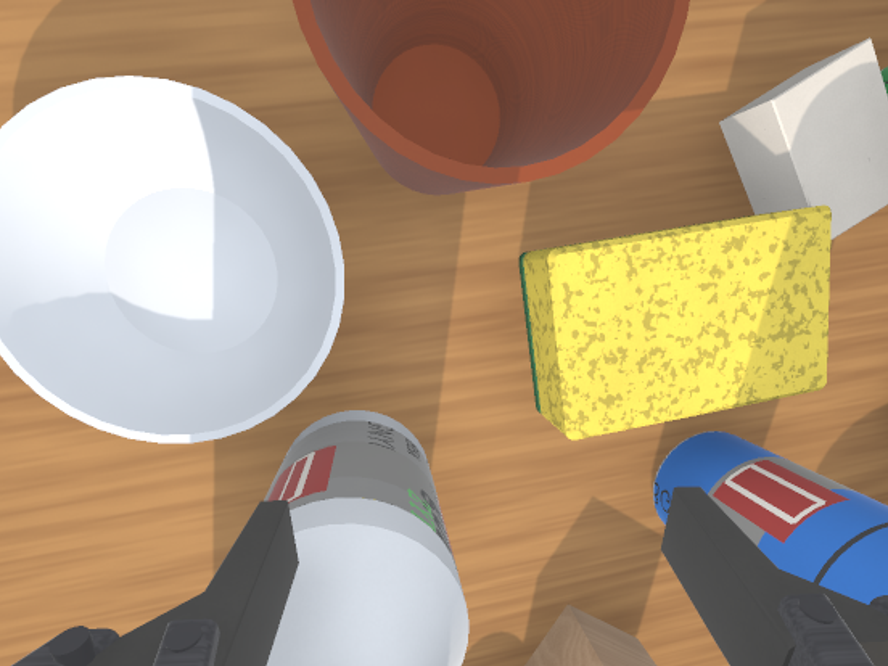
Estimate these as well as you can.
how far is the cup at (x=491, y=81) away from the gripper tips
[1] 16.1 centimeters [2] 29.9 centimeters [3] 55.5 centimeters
1
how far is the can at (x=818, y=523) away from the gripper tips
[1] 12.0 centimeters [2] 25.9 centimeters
1
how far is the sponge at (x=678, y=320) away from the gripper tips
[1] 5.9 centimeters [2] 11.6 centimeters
2
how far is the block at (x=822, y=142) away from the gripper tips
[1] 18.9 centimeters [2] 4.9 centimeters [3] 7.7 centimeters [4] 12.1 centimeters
1
